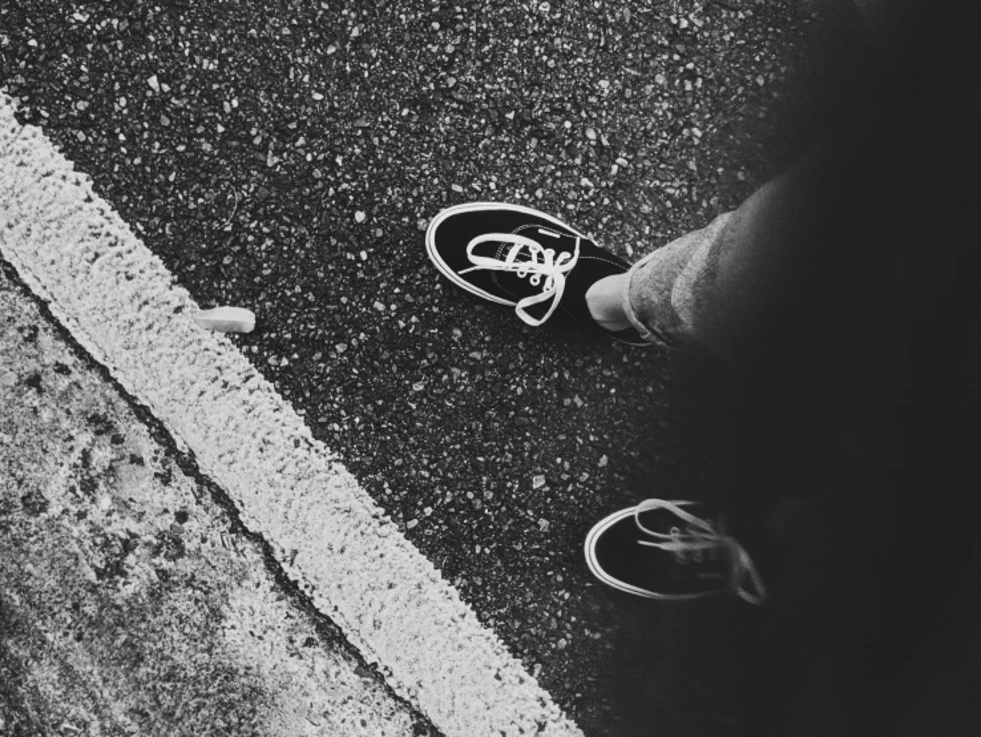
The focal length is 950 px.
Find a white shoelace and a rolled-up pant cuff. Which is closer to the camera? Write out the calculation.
White shoelace: at (703, 544), depth ~ 107.6 cm
Rolled-up pant cuff: at (674, 286), depth ~ 95.7 cm
Comparison: 95.7 < 107.6
Answer: rolled-up pant cuff
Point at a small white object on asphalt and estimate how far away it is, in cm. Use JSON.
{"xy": [226, 319], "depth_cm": 108.7}
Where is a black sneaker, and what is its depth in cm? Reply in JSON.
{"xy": [521, 261], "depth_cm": 114.3}
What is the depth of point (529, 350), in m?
1.133
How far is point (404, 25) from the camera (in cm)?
112.2
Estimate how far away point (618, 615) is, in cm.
111.0
